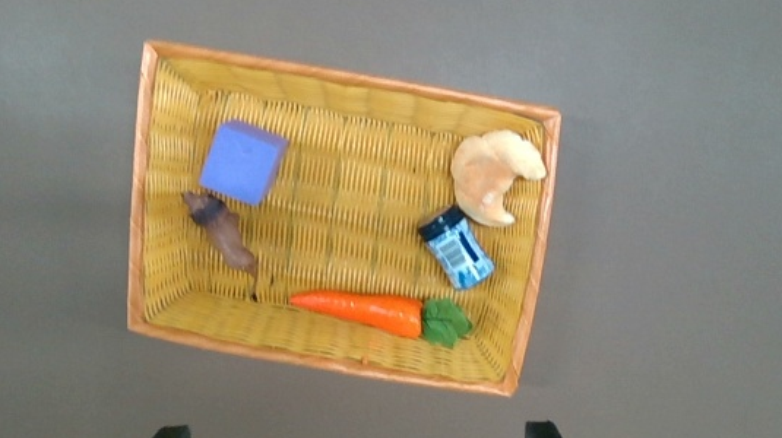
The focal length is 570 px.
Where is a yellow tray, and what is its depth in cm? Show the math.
Position in the image: (363, 173)
Endpoints: (134, 187), (543, 255)
Span in pixels = √((543 - 134)² + (255 - 187)²) = 415 px
Real span ≈ 39.1 cm
Depth = focal length × real span / span in pixels = 570 × 39.1 / 415 = 53.7 cm
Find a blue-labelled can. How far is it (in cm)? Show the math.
Position in the image: (448, 237)
Endpoints: (436, 215), (477, 283)
Span in pixels = √((477 - 436)² + (283 - 215)²) = 79 px
Real span ≈ 7.8 cm
Depth = focal length × real span / span in pixels = 570 × 7.8 / 79 = 56.3 cm
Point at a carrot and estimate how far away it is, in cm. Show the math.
Position in the image: (396, 314)
Endpoints: (293, 294), (421, 320)
Span in pixels = √((421 - 293)² + (320 - 294)²) = 131 px
Real span ≈ 13.8 cm
Depth = focal length × real span / span in pixels = 570 × 13.8 / 131 = 60.0 cm
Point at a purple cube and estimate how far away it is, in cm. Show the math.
Position in the image: (243, 158)
Endpoints: (229, 196), (256, 127)
Span in pixels = √((256 - 229)² + (196 - 127)²) = 74 px
Real span ≈ 7.1 cm
Depth = focal length × real span / span in pixels = 570 × 7.1 / 74 = 54.7 cm
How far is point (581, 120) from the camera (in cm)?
57.1
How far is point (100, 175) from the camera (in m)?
0.59
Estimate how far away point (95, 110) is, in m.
0.58
